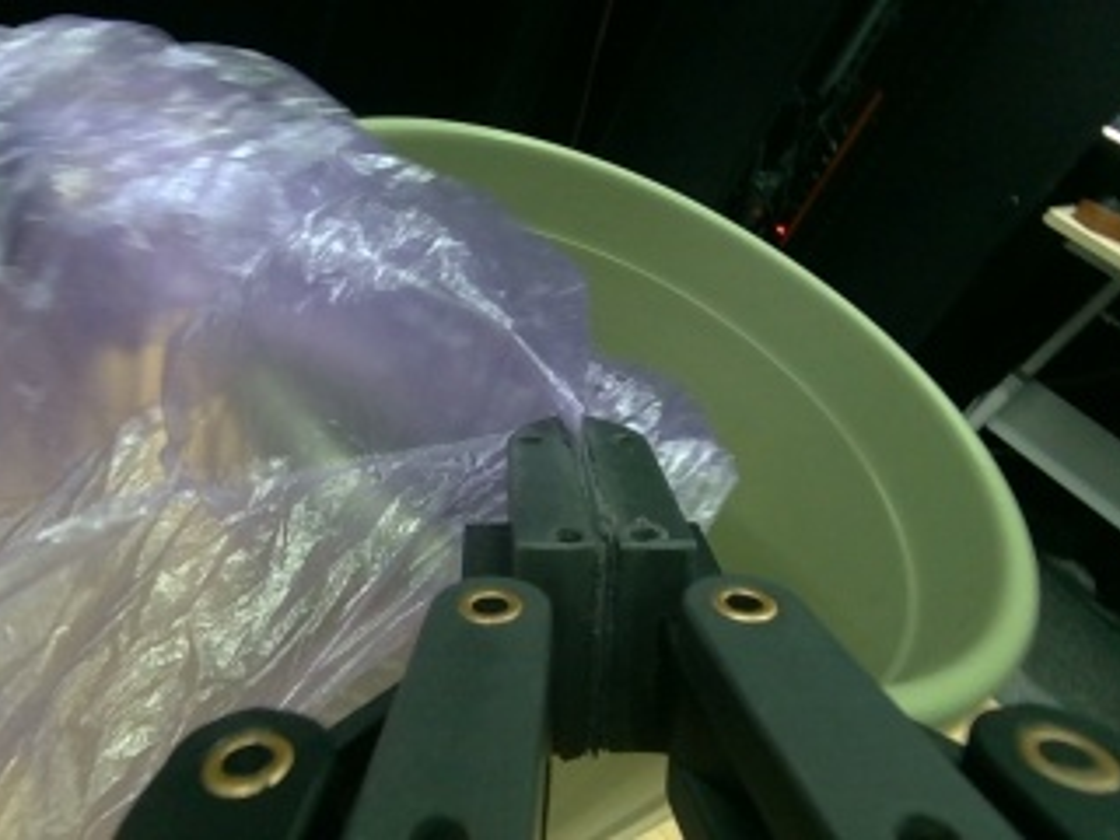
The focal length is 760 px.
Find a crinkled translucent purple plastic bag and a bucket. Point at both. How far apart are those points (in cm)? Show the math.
Crinkled translucent purple plastic bag: pixel (169, 348), depth ≈ 15.3 cm
Bucket: pixel (869, 516), depth ≈ 23.5 cm
Gap in the image plane ≈ 18.6 cm
Depth gap = 23.5 − 15.3 = 8.2 cm
Total distance = √(gap in the image plane² + depth gap²) = √(18.6² + 8.2²) = 20.3 cm
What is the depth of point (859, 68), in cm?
179.7
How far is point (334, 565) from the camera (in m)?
0.13
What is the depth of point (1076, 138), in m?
1.36
